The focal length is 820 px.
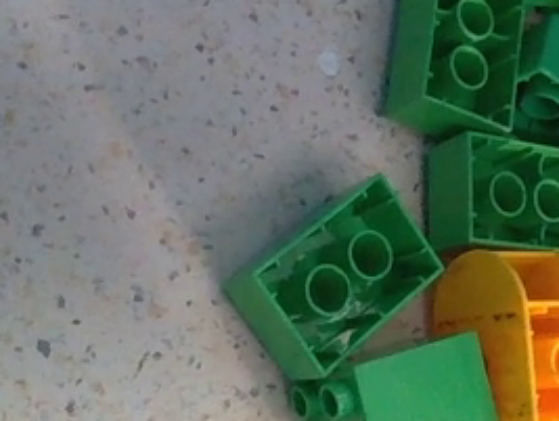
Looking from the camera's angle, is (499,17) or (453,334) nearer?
(453,334)

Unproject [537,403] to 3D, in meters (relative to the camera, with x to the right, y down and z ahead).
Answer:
(0.064, 0.048, 0.199)

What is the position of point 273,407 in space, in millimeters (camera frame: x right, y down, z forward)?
(-2, 53, 214)

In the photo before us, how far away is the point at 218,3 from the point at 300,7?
0.084 feet

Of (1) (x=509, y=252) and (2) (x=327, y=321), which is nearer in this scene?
(2) (x=327, y=321)

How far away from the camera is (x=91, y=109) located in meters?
0.211

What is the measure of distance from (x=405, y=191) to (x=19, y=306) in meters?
0.118

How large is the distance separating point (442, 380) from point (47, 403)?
97 millimetres

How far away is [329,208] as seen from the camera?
21.4 cm

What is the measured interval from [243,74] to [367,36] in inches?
1.75

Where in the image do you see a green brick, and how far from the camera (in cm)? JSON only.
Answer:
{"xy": [407, 407], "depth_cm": 19.5}

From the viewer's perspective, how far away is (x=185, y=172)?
8.60 inches

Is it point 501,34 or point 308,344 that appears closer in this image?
point 308,344

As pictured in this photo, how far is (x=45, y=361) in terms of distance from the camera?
192 millimetres

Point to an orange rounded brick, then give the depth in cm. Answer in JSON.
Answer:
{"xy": [532, 365], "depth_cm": 20.1}

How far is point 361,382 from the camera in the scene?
19.2 cm

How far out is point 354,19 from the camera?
0.253 m

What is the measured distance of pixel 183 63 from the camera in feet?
0.739

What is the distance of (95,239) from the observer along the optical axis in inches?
8.02
